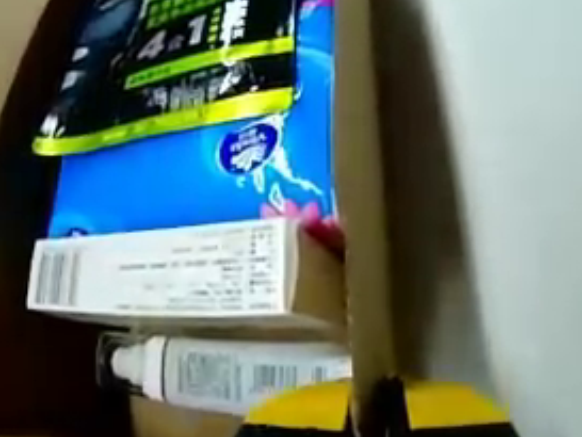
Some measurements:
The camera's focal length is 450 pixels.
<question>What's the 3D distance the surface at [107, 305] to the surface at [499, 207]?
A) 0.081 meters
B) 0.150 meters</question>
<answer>B</answer>
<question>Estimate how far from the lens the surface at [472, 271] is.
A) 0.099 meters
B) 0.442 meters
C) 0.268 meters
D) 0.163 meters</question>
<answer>D</answer>
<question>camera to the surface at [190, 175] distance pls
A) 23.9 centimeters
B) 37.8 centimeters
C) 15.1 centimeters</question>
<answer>C</answer>
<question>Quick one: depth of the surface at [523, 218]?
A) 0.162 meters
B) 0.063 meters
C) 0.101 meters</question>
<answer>A</answer>
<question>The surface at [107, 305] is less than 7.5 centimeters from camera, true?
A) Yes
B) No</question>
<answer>B</answer>
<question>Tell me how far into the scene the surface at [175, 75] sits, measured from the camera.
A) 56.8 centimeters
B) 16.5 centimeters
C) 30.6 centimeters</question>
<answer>B</answer>
